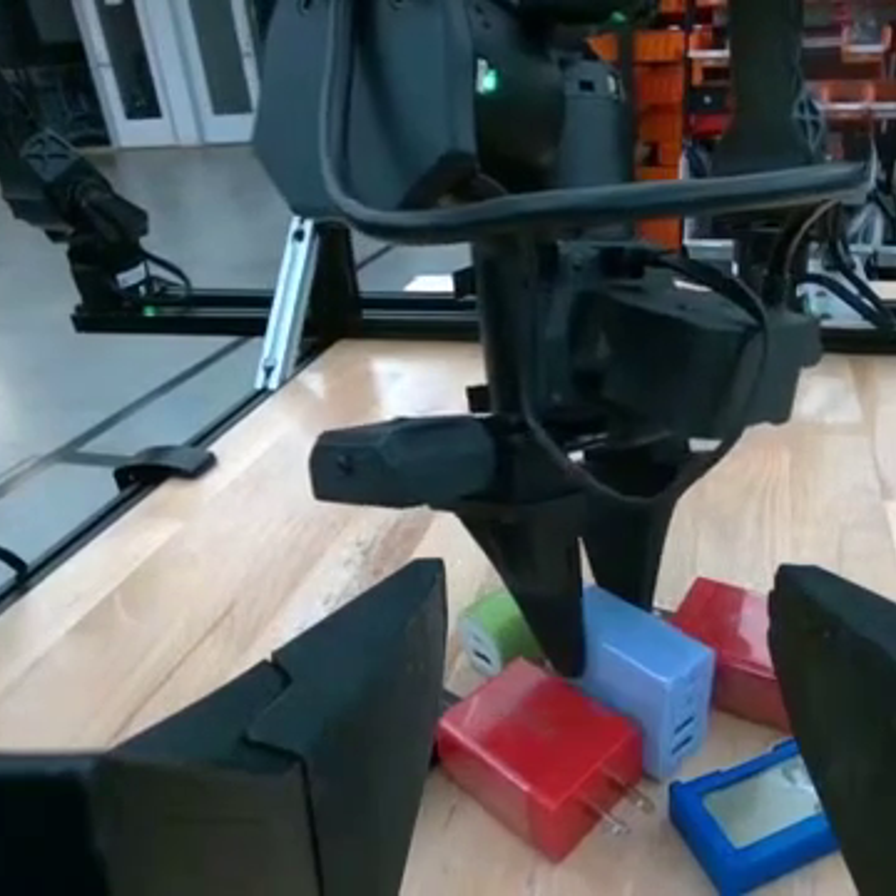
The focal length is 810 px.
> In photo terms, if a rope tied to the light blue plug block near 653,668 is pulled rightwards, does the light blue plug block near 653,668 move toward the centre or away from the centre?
away from the centre
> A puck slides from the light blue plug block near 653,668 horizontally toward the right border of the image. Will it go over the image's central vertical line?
no
